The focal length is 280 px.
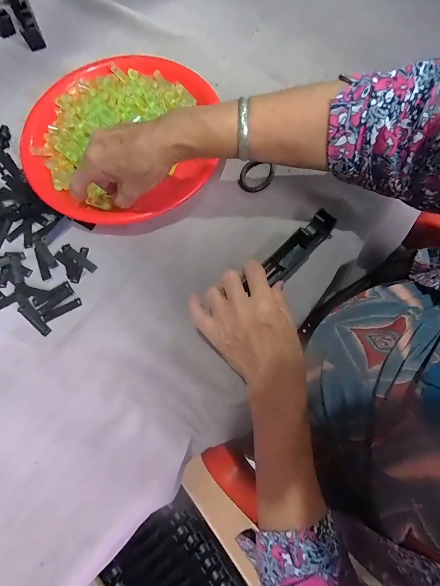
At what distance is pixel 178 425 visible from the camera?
0.957 feet

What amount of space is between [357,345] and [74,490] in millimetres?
324

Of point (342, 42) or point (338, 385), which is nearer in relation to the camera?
point (338, 385)

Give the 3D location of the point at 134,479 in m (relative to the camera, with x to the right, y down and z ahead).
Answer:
(-0.085, 0.187, 0.284)

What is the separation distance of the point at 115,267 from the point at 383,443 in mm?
323

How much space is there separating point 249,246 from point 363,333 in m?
0.16

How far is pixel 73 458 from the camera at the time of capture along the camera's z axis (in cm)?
28.5

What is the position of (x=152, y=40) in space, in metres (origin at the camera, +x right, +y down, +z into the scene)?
(-0.102, -0.382, 0.427)

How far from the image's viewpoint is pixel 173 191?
0.37 meters

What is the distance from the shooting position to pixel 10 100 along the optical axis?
16.47 inches

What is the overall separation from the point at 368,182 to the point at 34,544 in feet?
1.57

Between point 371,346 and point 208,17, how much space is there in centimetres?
53.9

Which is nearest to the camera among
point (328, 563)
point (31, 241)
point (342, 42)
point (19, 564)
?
point (328, 563)

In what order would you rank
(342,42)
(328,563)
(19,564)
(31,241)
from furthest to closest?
(342,42) > (31,241) > (19,564) > (328,563)

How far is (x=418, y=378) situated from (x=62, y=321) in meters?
0.36

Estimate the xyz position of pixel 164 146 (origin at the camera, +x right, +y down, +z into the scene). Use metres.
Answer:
(-0.052, -0.136, 0.263)

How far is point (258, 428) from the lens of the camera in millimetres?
253

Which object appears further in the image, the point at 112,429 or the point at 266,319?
the point at 112,429

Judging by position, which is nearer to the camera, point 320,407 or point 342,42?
point 320,407

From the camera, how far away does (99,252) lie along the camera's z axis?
34.6 cm

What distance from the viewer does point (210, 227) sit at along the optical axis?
357mm

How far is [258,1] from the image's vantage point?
17.72 inches

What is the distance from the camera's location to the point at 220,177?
36.8cm
